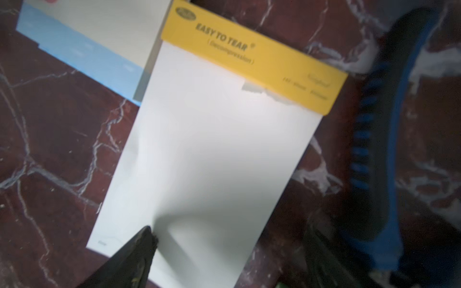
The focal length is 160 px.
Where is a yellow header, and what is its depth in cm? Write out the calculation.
Position in the image: (293, 75)
Edges: (167, 17), (337, 95)
Size in the image = √((337 - 167)² + (95 - 17)²) = 187 px
Physical size ≈ 9.1 cm
Depth = focal length · physical size / size in the image = 160 · 9.1 / 187 = 7.8 cm
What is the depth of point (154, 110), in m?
0.091
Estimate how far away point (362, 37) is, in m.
0.085
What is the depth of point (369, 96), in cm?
7.9
